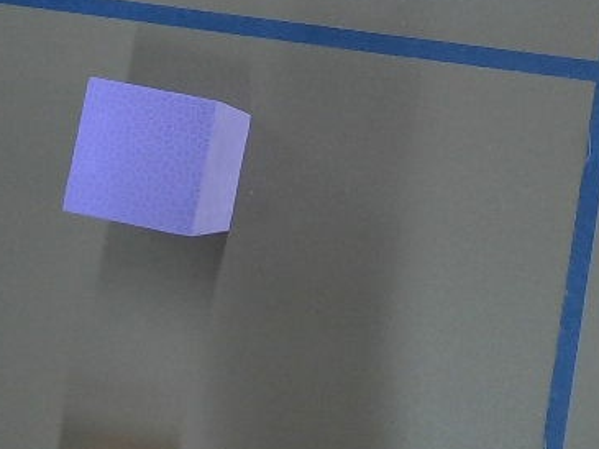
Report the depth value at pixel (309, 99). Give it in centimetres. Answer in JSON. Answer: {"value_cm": 38.2}
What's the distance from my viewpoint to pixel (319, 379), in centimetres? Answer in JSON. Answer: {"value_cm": 38.9}
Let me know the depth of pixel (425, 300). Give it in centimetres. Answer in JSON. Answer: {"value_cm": 37.8}
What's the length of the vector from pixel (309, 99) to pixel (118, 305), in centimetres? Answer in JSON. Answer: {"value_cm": 14.6}
